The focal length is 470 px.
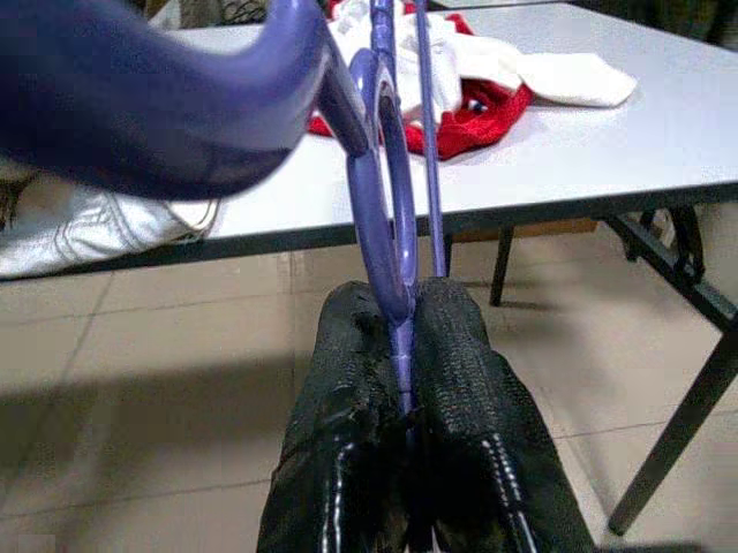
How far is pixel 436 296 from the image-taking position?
0.264 feet

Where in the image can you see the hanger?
[385,219]

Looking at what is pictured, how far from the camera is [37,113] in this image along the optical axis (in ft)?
0.12

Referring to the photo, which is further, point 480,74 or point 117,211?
point 480,74

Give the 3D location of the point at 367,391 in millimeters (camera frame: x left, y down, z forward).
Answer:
(0, 16, 61)

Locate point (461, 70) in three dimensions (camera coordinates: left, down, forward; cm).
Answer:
(-7.7, -16.7, 38.7)

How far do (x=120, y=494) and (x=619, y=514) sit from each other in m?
0.89

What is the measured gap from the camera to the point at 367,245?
0.226 ft

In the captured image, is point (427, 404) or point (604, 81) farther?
point (604, 81)

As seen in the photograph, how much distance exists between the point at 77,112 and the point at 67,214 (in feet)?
0.94

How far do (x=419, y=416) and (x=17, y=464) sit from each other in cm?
116.0

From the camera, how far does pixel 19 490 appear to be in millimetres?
877

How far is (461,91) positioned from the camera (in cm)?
39.2

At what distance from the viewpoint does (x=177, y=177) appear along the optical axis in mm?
42

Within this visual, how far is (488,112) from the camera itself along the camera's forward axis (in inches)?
15.03

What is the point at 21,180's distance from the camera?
286mm

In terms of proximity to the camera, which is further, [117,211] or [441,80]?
[441,80]

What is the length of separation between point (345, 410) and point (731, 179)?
1.224 ft
